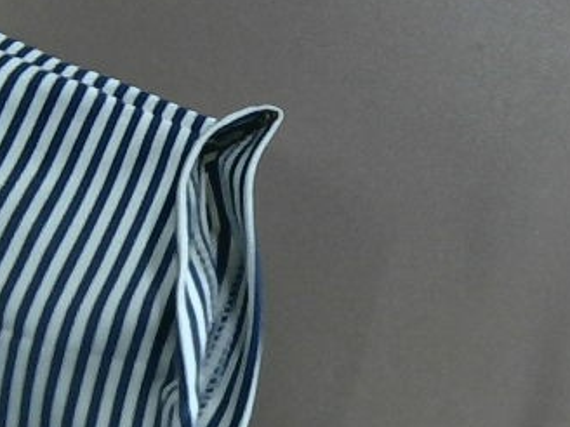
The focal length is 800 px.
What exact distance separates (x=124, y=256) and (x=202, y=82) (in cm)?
5.6

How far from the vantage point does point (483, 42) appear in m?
0.25

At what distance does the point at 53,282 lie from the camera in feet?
0.74

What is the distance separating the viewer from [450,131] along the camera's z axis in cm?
24.3

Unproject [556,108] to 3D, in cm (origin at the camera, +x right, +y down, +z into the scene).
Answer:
(8.5, -3.3, 24.4)

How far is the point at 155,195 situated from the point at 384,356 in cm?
8.1

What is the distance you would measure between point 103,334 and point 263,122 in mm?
75

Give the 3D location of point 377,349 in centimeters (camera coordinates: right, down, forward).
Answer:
(2.7, 4.0, 23.4)

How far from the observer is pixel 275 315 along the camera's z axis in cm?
23.5

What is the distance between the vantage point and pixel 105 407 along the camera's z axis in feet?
0.73

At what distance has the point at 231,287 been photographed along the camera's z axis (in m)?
0.23

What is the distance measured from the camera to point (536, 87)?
24.5 centimetres

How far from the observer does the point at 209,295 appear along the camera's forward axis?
23.2 cm

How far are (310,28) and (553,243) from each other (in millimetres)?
99

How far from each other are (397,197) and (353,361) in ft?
0.17

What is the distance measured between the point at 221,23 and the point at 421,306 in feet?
0.34

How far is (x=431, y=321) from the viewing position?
236 mm

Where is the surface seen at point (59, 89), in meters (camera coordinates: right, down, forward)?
(-0.064, -0.036, 0.236)
